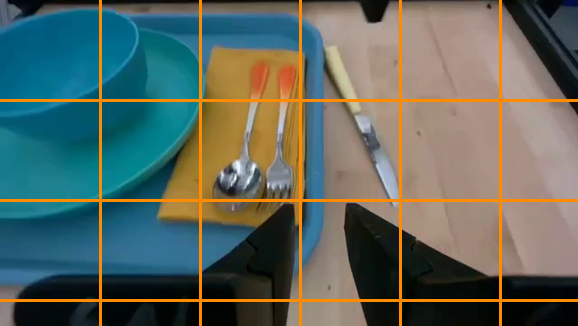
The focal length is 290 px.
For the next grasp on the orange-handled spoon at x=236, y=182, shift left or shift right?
To reach the orange-handled spoon at x=236, y=182, the hand has to go left.
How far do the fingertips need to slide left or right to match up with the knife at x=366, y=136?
The left-right offset of the knife at x=366, y=136 with respect to the end effector is 6.6 cm to the right.
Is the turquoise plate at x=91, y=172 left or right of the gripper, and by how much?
Taken left-right from the claw, the turquoise plate at x=91, y=172 is located 20.1 cm to the left.
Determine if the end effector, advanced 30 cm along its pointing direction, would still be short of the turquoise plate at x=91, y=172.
no
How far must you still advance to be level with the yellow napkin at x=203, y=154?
Looking down the gripper's axis, the fingertips are behind the yellow napkin at x=203, y=154 by 16.9 cm.
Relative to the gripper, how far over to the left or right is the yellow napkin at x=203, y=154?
Lining my fingers up with the yellow napkin at x=203, y=154 takes a sideways move of 9.4 cm to the left.
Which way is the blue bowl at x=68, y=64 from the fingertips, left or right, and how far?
I need to move sideways to line up with the blue bowl at x=68, y=64, and the move is 24.8 cm to the left.
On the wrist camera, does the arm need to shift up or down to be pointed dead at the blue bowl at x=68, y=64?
In my own camera frame, to point at the blue bowl at x=68, y=64 I have to go up.
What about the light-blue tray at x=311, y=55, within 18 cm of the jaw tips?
no
